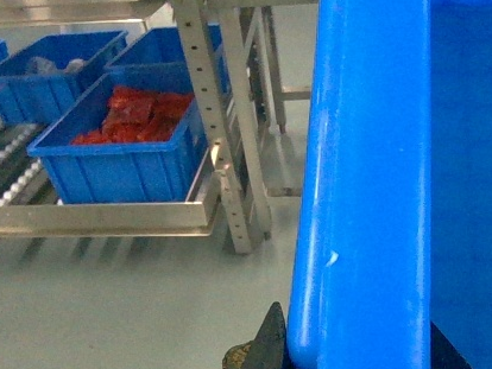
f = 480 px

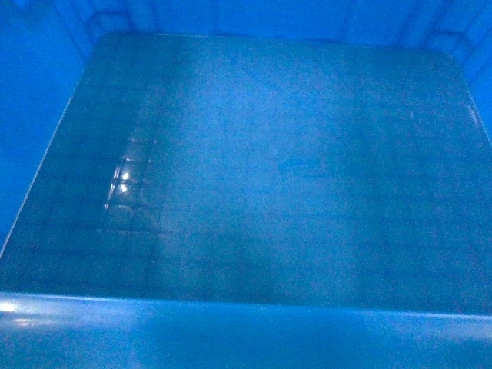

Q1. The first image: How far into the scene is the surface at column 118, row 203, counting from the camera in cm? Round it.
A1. Around 117 cm

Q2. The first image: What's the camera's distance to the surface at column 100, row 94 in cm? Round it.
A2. Around 143 cm

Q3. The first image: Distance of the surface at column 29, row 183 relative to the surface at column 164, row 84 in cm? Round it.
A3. Around 46 cm

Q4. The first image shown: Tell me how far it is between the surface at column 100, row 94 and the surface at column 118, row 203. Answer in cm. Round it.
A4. Around 41 cm

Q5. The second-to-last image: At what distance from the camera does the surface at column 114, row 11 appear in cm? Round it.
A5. Around 86 cm

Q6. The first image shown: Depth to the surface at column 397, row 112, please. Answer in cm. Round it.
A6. Around 8 cm

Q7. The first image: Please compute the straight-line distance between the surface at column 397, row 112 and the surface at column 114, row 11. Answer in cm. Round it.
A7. Around 87 cm

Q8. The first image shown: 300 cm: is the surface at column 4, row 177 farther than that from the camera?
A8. No

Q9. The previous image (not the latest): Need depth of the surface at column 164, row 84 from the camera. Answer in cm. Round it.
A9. Around 145 cm

